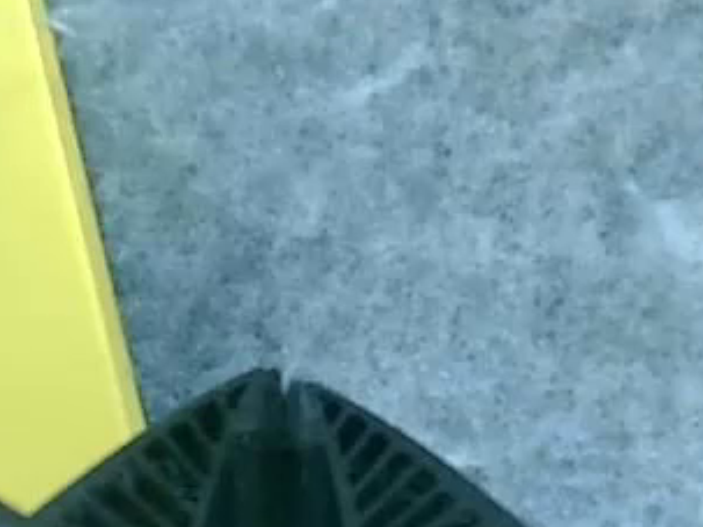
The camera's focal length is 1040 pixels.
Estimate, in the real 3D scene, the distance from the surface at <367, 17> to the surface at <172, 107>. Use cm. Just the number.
2.9

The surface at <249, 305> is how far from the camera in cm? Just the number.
13.8

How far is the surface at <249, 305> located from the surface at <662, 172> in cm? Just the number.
5.7

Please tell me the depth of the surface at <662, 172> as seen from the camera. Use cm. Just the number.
13.8

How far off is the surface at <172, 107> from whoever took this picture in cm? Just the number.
14.0

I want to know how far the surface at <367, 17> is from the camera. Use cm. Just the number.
14.0

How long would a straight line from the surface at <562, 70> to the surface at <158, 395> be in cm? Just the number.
6.9

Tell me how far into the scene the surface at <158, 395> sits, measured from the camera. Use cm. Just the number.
13.7

